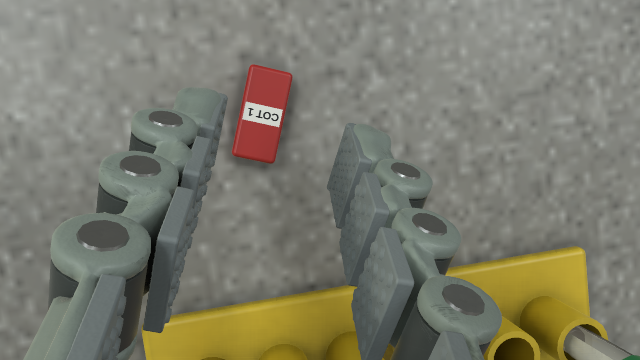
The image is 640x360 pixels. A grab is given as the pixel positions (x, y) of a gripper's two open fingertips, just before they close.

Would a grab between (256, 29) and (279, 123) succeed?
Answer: No

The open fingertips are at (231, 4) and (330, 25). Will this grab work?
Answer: No

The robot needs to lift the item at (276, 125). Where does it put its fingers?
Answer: [[211, 103], [308, 124]]

